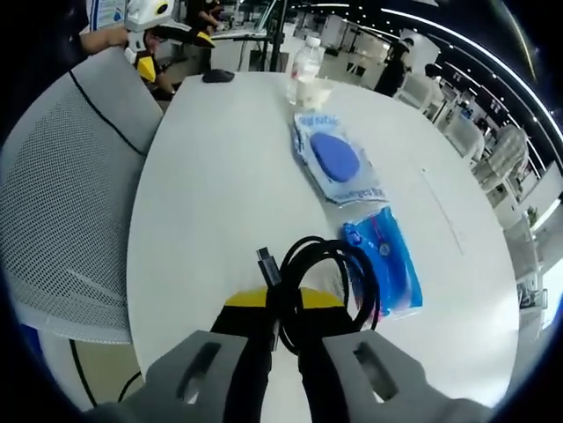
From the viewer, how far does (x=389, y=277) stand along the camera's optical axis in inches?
7.28

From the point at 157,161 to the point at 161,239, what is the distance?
0.138m

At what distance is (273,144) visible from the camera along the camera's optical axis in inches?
11.76

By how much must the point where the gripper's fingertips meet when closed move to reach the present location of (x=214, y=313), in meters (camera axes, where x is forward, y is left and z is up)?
(0.024, 0.079, -0.047)

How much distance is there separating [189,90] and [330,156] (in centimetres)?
42.4

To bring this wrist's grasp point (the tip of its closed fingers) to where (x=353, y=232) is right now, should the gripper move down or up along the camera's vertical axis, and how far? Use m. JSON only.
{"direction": "up", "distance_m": 0.026}

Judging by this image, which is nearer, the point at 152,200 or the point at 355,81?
the point at 152,200

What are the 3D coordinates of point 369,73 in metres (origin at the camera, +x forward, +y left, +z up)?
(3.211, -2.005, 3.164)

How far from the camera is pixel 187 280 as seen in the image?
16.3 centimetres

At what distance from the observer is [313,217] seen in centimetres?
23.4

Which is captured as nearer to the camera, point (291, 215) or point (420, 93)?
point (291, 215)

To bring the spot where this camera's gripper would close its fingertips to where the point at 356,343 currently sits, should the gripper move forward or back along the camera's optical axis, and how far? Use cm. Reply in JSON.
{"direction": "back", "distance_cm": 7.7}

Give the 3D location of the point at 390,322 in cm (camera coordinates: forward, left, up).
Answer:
(16.9, -13.0, -14.2)

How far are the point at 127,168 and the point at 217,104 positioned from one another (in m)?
0.243

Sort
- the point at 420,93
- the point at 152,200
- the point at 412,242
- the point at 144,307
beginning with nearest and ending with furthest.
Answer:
the point at 144,307 < the point at 152,200 < the point at 412,242 < the point at 420,93

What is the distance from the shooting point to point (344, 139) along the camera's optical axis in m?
0.323

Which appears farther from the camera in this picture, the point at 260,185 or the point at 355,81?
the point at 355,81

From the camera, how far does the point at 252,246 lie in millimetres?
199

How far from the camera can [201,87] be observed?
15.89 inches

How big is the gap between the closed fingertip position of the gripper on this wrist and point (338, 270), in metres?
0.090

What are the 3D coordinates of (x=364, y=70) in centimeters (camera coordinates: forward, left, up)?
(351.9, -209.1, 357.2)

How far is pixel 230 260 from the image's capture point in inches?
7.29

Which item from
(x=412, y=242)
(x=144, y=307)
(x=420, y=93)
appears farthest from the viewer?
(x=420, y=93)

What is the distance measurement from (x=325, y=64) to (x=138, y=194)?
5.134 metres

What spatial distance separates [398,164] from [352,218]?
0.731 feet

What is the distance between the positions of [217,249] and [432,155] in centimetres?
65.4

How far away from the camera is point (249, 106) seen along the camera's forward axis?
0.364 m
